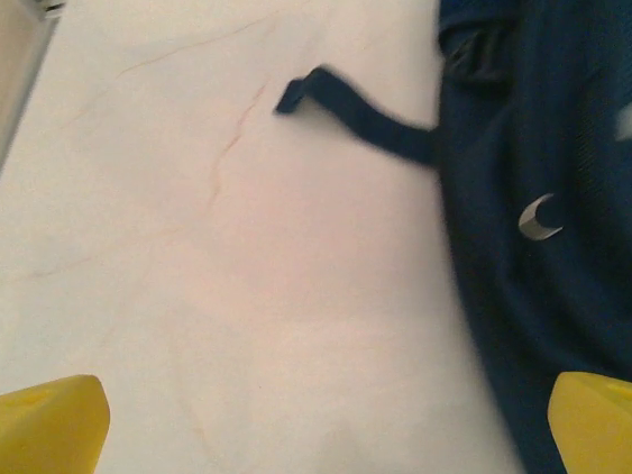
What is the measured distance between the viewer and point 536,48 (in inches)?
6.54

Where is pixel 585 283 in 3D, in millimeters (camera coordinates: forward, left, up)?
(138, -85, -15)

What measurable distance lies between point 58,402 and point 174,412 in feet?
0.523

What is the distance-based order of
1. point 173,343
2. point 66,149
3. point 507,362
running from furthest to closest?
point 66,149 > point 173,343 > point 507,362

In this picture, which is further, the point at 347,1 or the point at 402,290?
the point at 347,1

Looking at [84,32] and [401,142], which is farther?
[84,32]

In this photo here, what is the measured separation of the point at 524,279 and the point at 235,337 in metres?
0.145

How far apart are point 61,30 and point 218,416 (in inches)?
14.41

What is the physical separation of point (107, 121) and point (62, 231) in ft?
0.292

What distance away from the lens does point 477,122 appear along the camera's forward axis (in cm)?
20.4

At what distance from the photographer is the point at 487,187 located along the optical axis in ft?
0.564

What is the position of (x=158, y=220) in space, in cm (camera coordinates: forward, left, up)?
(27.7, 9.8, 1.0)

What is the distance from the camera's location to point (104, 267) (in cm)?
27.3

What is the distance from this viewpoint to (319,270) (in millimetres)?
236

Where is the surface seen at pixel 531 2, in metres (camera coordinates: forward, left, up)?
(0.176, -0.088, 0.095)

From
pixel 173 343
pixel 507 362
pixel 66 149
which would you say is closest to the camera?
pixel 507 362

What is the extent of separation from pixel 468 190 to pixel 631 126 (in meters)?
0.061

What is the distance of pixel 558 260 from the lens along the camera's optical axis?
14.4 centimetres

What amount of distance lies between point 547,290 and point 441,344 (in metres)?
0.068

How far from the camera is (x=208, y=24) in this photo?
0.340 meters

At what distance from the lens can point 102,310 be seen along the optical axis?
0.261 m

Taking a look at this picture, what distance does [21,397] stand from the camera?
83 mm

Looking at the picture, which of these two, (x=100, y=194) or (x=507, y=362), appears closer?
(x=507, y=362)
